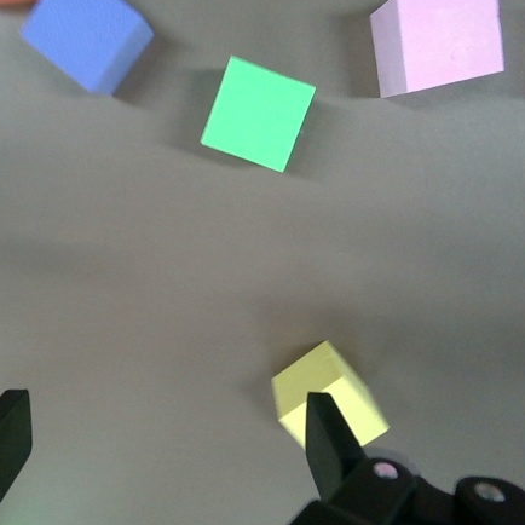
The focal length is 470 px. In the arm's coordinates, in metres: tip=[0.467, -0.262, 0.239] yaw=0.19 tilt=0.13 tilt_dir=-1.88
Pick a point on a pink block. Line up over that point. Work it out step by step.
Pink block: pixel (437, 30)
Spot straight below the gripper: (203, 255)
Offset right in the image ≈ 0.157 m
Offset up in the image ≈ 0.162 m
Image right, in the arm's axes = (cos(yaw), sin(yaw)) = (cos(0.19), sin(0.19)) = (0.982, 0.189)
Image up, in the arm's axes = (-sin(yaw), cos(yaw)) = (-0.189, 0.982)
Move = offset right × image right + offset up × image up = 0.157 × (0.982, 0.189) + 0.162 × (-0.189, 0.982) = (0.124, 0.189) m
Goal = tip + move = (0.467, -0.262) + (0.124, 0.189) = (0.591, -0.073) m
Distance to move = √(0.124² + 0.189²) = 0.226 m
Lined up to begin with (within 0.02 m)? 0.226 ≥ 0.02, so no
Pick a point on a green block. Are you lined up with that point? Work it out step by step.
Green block: pixel (261, 105)
Spot straight below the gripper: (203, 255)
Offset right in the image ≈ 0.045 m
Offset up in the image ≈ 0.119 m
Image right, in the arm's axes = (cos(yaw), sin(yaw)) = (cos(0.19), sin(0.19)) = (0.982, 0.189)
Image up, in the arm's axes = (-sin(yaw), cos(yaw)) = (-0.189, 0.982)
Move = offset right × image right + offset up × image up = 0.045 × (0.982, 0.189) + 0.119 × (-0.189, 0.982) = (0.022, 0.125) m
Goal = tip + move = (0.467, -0.262) + (0.022, 0.125) = (0.489, -0.137) m
Distance to move = √(0.022² + 0.125²) = 0.127 m
Lined up (within 0.02 m)? 0.127 ≥ 0.02, so no
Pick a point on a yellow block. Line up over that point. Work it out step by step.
Yellow block: pixel (321, 371)
Spot straight below the gripper: (203, 255)
Offset right in the image ≈ 0.097 m
Offset up in the image ≈ -0.091 m
Image right, in the arm's axes = (cos(yaw), sin(yaw)) = (cos(0.19), sin(0.19)) = (0.982, 0.189)
Image up, in the arm's axes = (-sin(yaw), cos(yaw)) = (-0.189, 0.982)
Move = offset right × image right + offset up × image up = 0.097 × (0.982, 0.189) + (-0.091) × (-0.189, 0.982) = (0.112, -0.071) m
Goal = tip + move = (0.467, -0.262) + (0.112, -0.071) = (0.579, -0.333) m
Distance to move = √(0.112² + (-0.071)²) = 0.133 m
Lined up to begin with (within 0.02 m)? 0.133 ≥ 0.02, so no
